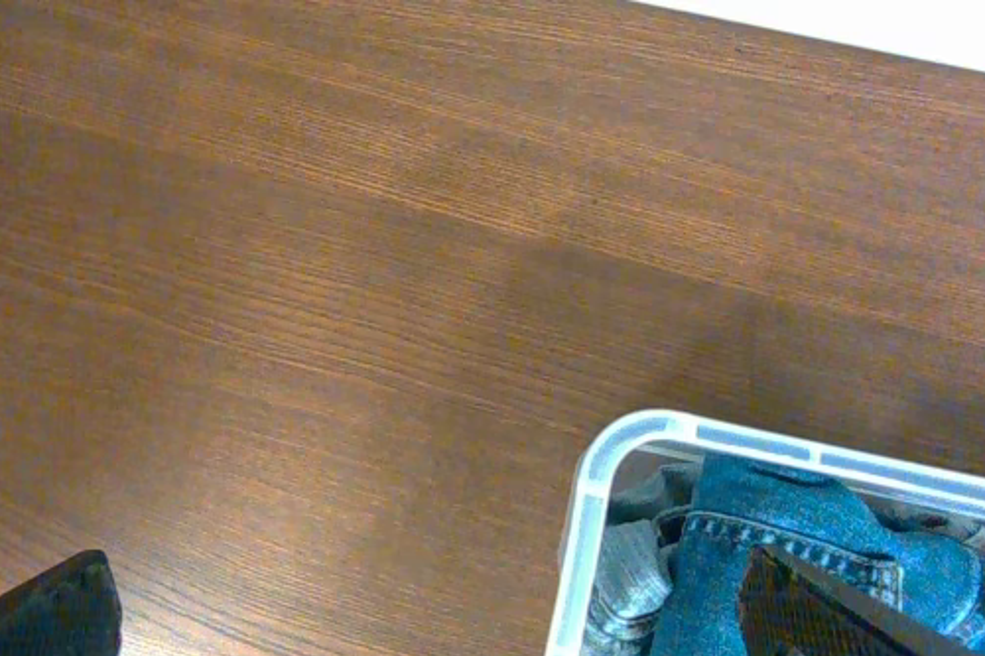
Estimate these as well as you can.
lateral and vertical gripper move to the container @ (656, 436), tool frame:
Right: 7.8 centimeters, then down: 4.9 centimeters
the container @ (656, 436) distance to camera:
22.0 centimeters
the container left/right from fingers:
Right: 7.8 centimeters
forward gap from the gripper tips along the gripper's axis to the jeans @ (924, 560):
10.1 centimeters
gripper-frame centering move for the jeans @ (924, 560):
Right: 17.7 centimeters, then down: 9.3 centimeters
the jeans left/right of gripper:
Right
